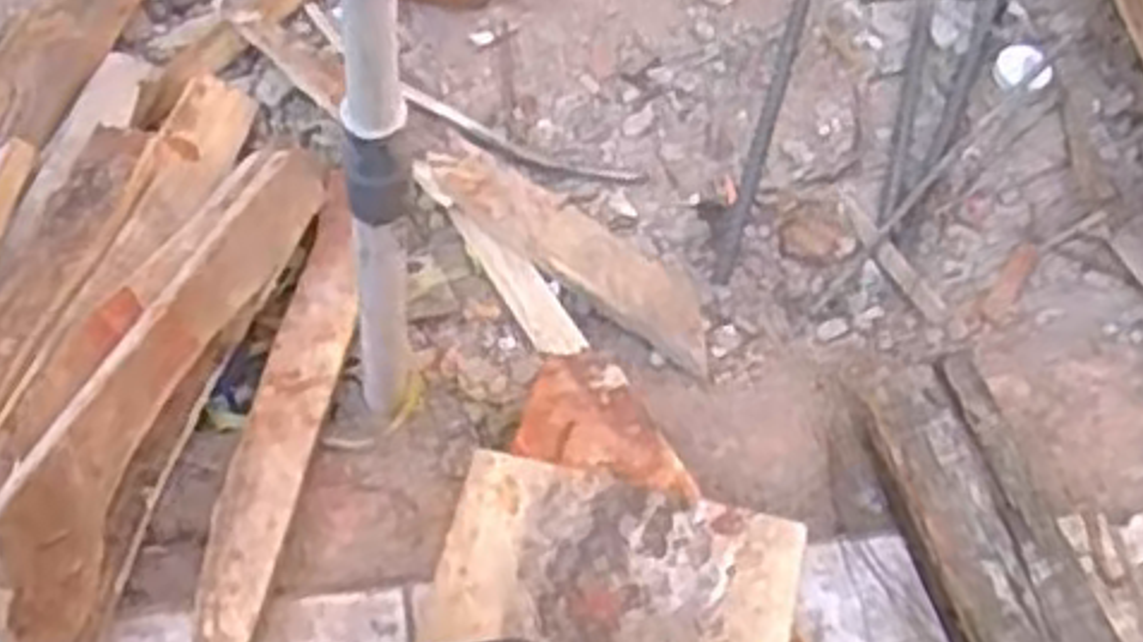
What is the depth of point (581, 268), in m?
0.936
